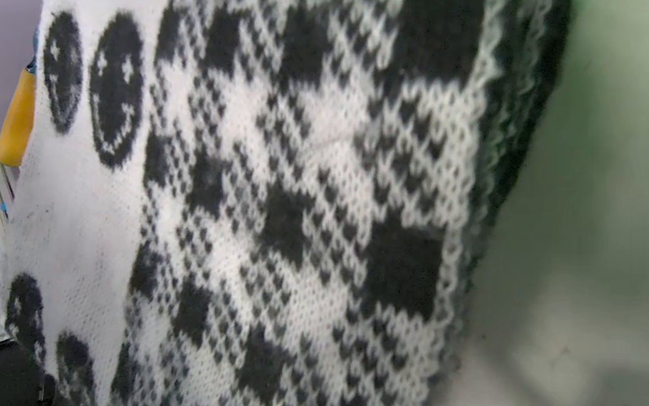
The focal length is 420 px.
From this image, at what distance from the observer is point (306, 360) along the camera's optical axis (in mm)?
126

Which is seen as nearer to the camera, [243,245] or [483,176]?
[483,176]

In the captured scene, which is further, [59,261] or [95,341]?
[59,261]

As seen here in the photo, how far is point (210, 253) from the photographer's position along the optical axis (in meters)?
0.157

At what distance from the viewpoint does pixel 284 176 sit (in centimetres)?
13.3

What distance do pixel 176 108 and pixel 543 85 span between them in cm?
13.5

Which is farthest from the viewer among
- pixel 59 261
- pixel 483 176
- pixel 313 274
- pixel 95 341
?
pixel 59 261

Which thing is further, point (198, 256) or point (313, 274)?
point (198, 256)

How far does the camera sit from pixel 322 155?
12.2 cm

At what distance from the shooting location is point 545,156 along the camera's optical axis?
4.48 inches

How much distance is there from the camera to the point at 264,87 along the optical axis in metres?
0.139

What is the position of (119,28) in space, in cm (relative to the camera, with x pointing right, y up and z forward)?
(-9.7, 7.7, 20.8)

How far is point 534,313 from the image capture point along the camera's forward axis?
113mm

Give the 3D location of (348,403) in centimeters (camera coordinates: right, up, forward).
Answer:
(0.7, -5.4, 11.7)

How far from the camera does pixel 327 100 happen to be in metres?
0.121

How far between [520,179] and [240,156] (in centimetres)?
9.1

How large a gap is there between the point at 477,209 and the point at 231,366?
100mm

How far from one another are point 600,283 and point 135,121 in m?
0.190

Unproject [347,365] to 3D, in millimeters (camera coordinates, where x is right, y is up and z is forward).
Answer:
(7, -43, 117)

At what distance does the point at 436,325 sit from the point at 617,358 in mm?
46

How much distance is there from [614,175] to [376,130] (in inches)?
2.43

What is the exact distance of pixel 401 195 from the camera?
0.351ft

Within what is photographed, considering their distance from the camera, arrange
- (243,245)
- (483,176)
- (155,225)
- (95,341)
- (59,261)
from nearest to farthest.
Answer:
1. (483,176)
2. (243,245)
3. (155,225)
4. (95,341)
5. (59,261)
